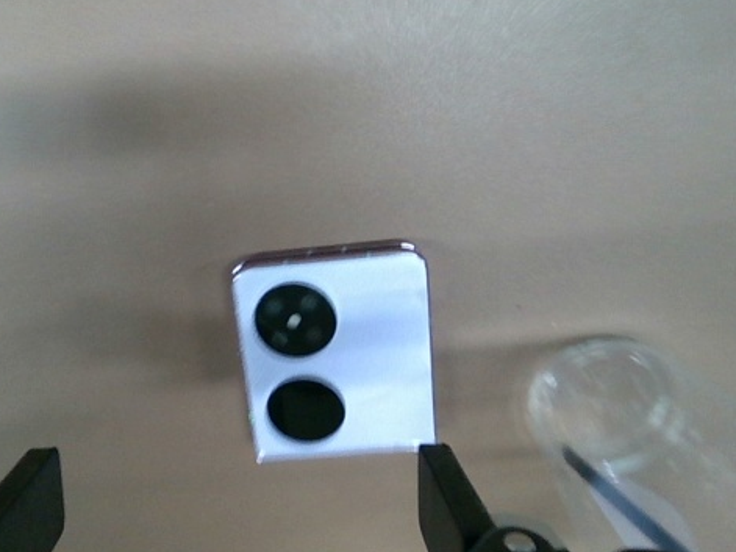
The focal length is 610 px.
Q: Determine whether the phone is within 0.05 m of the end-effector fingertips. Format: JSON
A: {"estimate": false}
